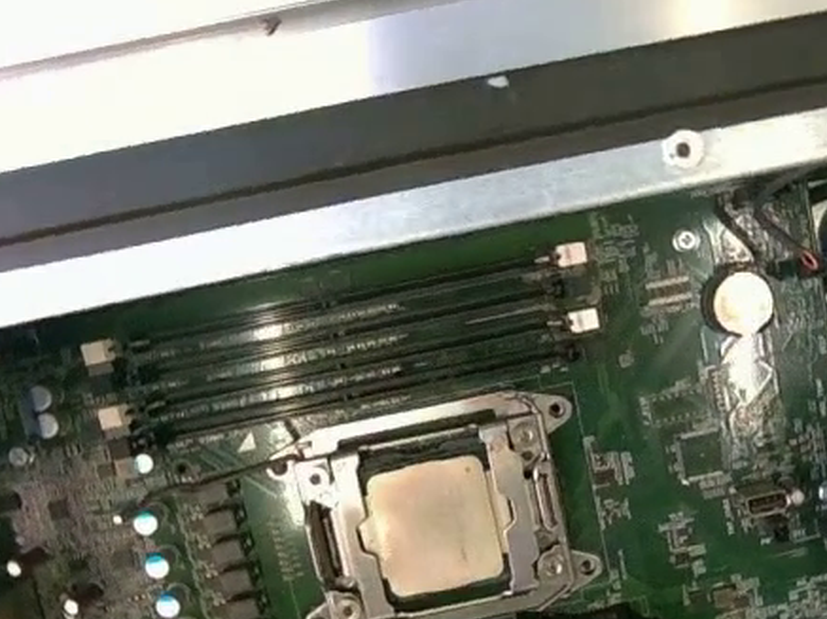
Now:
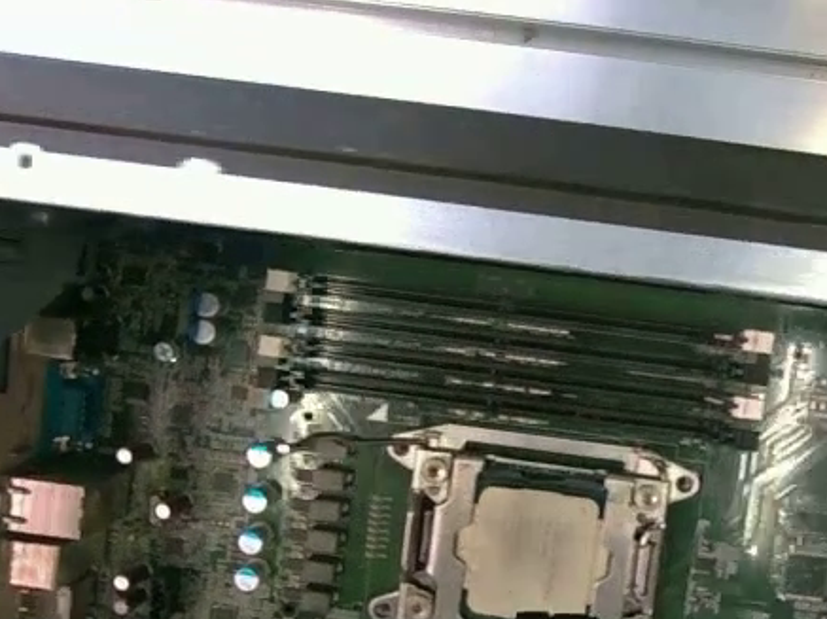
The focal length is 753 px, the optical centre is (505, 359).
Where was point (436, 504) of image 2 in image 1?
[330, 509]
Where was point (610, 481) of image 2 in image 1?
[484, 432]
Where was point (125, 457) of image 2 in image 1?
[15, 569]
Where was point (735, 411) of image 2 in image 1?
[573, 327]
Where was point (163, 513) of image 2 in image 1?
[73, 609]
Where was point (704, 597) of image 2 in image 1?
[613, 507]
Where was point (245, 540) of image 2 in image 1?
[161, 606]
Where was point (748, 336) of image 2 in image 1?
[560, 252]
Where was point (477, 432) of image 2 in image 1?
[345, 429]
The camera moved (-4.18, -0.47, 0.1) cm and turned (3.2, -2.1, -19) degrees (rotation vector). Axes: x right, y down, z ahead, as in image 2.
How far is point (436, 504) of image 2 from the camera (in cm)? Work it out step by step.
In image 1: (330, 509)
Lens distortion: small
Without the rotation = (330, 509) rotated by (-3.2, 2.1, 19) degrees = (311, 490)
Disparity in x = 311 - 436 = -125 px
Pixels from centre = 311 - 505 = -194 px
Depth = (focal length * move right - pixels from centre * move ahead) / disparity = (753 * (-4.18) - (-194) * 0.1) / (-125) = (-3147.54 - (-19.4)) / (-125) = -3128.14 / (-125) = 25.0 cm
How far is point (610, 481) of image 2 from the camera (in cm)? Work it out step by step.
In image 1: (484, 432)
Lens distortion: small
Without the rotation = (484, 432) rotated by (-3.2, 2.1, 19) degrees = (481, 468)
Disparity in x = 481 - 610 = -129 px
Pixels from centre = 481 - 505 = -24 px
Depth = (focal length * move right - pixels from centre * move ahead) / disparity = (753 * (-4.18) - (-24) * 0.1) / (-129) = (-3147.54 - (-2.4)) / (-129) = -3145.14 / (-129) = 24.4 cm
